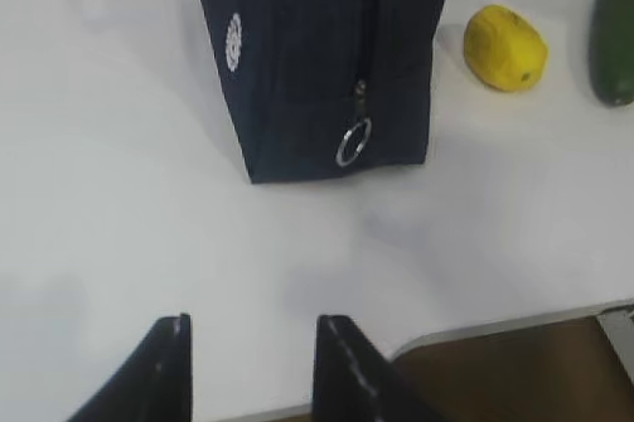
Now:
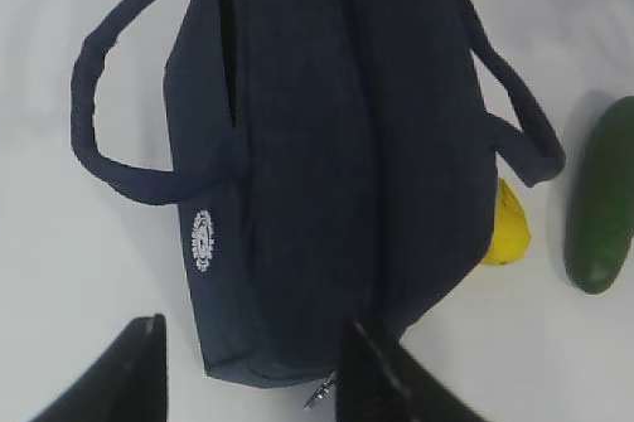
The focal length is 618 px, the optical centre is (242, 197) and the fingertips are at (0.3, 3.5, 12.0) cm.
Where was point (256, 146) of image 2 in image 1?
out of view
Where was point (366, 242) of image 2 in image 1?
out of view
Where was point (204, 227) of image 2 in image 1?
[235, 31]
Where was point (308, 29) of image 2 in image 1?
out of view
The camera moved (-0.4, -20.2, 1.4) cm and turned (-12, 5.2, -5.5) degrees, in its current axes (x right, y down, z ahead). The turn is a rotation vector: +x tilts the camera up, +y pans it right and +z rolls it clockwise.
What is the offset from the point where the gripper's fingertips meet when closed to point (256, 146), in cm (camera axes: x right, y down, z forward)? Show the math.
Match in image 1: out of view, so can't triangulate
Depth ~ 23.5 cm
Right of the camera = (x - centre x) * depth / focal length = (256 - 242) * 23.5 / 618 = 0.5 cm
Down from the camera = (y - centre y) * depth / focal length = (146 - 197) * 23.5 / 618 = -1.9 cm
From the fingertips = (right, down, depth) - fingertips = (0.5, -1.9, 23.5) - (0.3, 3.5, 12.0) = (0.2, -5.4, 11.5) cm
If I closed now, would that point be between the fingertips? no
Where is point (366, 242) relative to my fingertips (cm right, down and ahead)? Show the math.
Match in image 1: out of view, so can't triangulate
Depth ~ 23.6 cm
Right of the camera = (x - centre x) * depth / focal length = (366 - 242) * 23.6 / 618 = 4.7 cm
Down from the camera = (y - centre y) * depth / focal length = (242 - 197) * 23.6 / 618 = 1.7 cm
From the fingertips = (right, down, depth) - fingertips = (4.7, 1.7, 23.6) - (0.3, 3.5, 12.0) = (4.4, -1.8, 11.6) cm
If I closed now, would that point be between the fingertips? no
